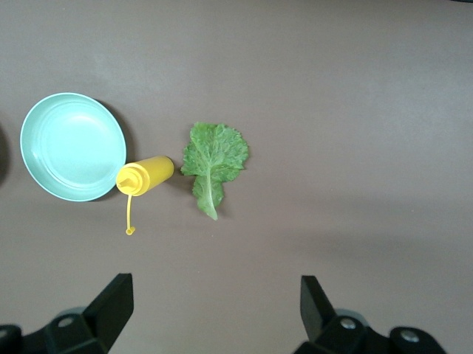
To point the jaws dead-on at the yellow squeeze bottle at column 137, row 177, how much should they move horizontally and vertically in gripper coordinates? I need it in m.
0.13 m left, then 0.03 m up

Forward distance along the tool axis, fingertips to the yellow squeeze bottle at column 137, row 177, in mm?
about 233 mm

